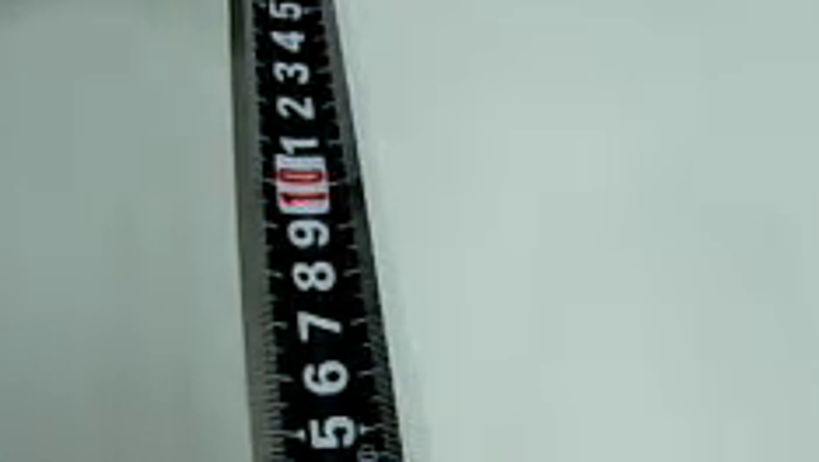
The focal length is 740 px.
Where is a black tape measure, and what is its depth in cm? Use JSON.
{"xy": [330, 439], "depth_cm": 11.9}
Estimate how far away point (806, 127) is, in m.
0.156
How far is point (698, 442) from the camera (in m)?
0.134
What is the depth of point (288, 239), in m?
0.135
